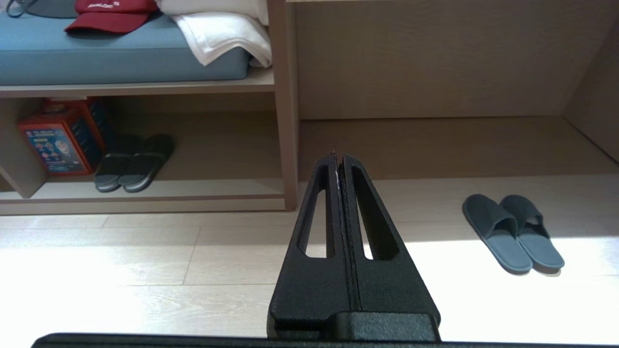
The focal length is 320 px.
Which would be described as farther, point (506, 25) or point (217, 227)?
point (506, 25)

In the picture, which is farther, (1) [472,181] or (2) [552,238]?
(1) [472,181]

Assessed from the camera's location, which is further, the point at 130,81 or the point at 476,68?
the point at 476,68

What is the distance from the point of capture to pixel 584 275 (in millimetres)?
814

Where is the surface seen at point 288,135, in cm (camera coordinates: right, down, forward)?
(-5.8, -10.7, 82.0)

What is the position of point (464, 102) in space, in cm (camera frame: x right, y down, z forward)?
(65.5, -31.5, 133.3)

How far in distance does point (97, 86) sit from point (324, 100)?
2.698 ft

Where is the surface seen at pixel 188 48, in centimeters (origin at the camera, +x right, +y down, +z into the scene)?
(-27.1, -28.2, 69.2)

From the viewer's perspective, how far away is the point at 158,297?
79.0cm

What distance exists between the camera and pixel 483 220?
0.914m

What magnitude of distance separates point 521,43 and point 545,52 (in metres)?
0.115

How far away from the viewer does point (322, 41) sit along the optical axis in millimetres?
1173

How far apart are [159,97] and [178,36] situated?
2.110ft

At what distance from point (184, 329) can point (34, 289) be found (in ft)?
1.442

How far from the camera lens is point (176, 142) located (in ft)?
3.810

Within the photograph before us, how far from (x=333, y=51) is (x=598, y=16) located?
37.42 inches

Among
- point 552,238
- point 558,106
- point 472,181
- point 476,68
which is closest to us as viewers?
point 552,238

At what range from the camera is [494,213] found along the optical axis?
900mm

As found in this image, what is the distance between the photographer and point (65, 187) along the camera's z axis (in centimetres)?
98.3

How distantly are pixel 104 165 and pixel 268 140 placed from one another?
54.4 cm

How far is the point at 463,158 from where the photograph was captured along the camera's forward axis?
1.173 m

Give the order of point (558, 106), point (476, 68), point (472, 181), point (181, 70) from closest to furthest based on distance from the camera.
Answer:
point (181, 70) < point (472, 181) < point (476, 68) < point (558, 106)

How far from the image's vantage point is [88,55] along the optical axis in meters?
0.696
